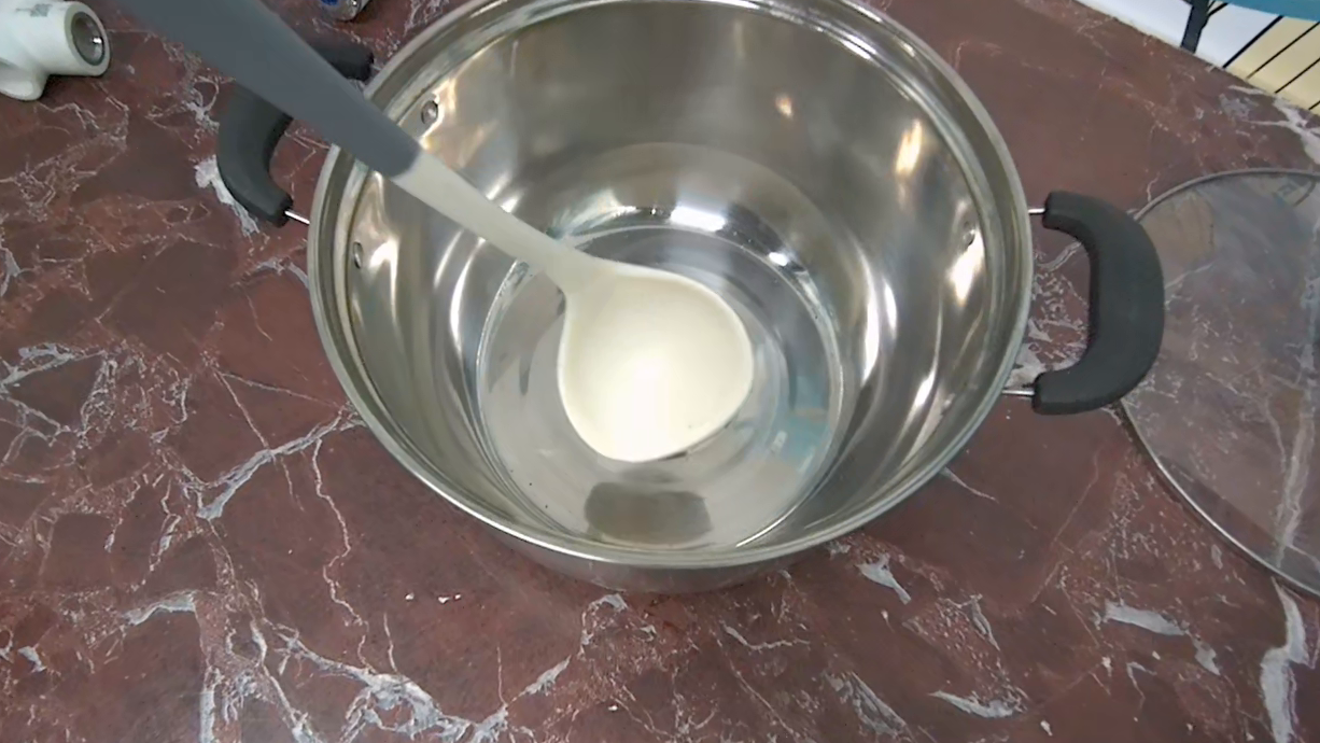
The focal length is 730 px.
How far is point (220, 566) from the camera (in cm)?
33.5
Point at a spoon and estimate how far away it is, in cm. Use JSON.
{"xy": [653, 354], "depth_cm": 28.5}
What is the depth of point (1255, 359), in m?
0.37
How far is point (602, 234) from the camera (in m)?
0.39
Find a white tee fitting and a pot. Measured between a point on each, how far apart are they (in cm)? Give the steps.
White tee fitting: at (42, 36), depth ≈ 43.2 cm
Pot: at (696, 112), depth ≈ 35.3 cm
Difference in the image plane ≈ 39.0 cm
Depth difference = 43.2 - 35.3 = 7.9 cm
Distance = √(difference in the image plane² + depth difference²) = √(39.0² + 7.9²) = 39.8 cm
